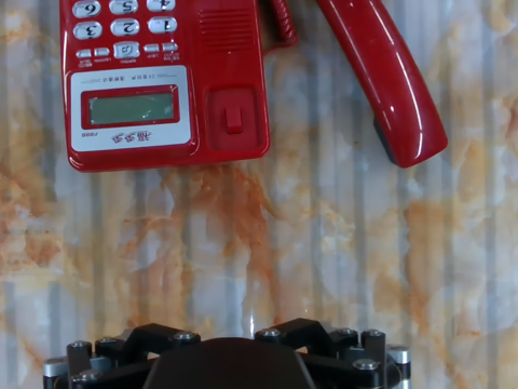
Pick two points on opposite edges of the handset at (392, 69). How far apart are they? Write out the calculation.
Actual size ≈ 4.8 cm
Edge pixels: (360, 85), (413, 60)
Size in pixels = √((413 - 360)² + (85 - 60)²) = 59 px
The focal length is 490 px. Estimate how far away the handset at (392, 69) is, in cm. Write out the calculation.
Depth = focal length · actual size / size in pixels = 490 · 4.8 / 59 = 39.9 cm
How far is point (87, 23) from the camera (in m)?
0.392
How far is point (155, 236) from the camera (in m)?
0.441
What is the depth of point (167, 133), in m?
0.375
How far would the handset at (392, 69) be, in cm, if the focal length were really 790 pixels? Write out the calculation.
Depth = focal length · actual size / size in pixels = 790 · 4.8 / 59 = 64.3 cm
